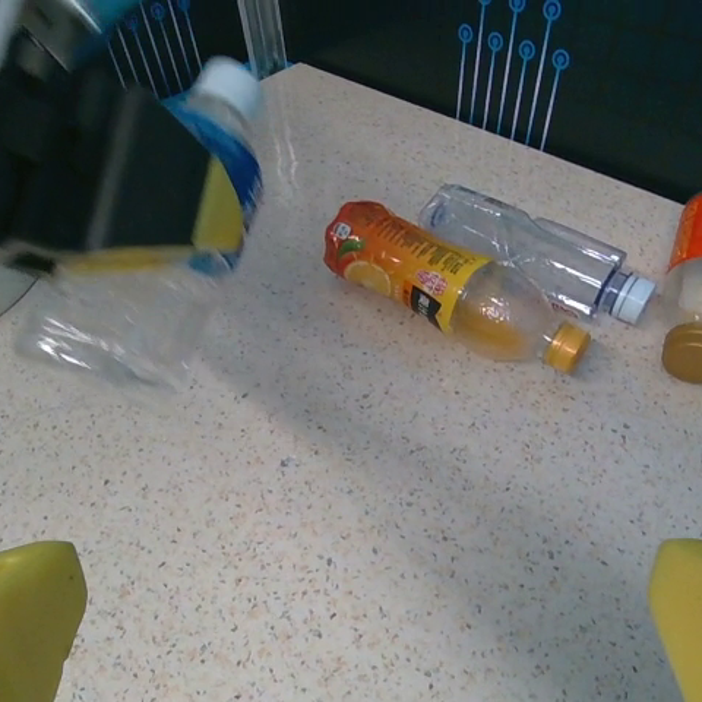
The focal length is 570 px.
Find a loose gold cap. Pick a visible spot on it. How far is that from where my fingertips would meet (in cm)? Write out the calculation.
Where the fingertips would meet: at (364, 569), depth ≈ 9.3 cm
Loose gold cap: at (698, 351), depth ≈ 35.9 cm
Ahead = object depth - fingertip depth = 35.9 - 9.3 = 26.6 cm
Right of the fingertips ≈ 21.5 cm
Down from the fingertips ≈ -3.8 cm
Total distance = sqrt(ahead^2 + right^2 + down^2) = sqrt(26.6^2 + 21.5^2 + (-3.8)^2) = 34.4 cm
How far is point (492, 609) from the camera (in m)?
0.30
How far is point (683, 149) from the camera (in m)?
0.50
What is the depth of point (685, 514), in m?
0.33
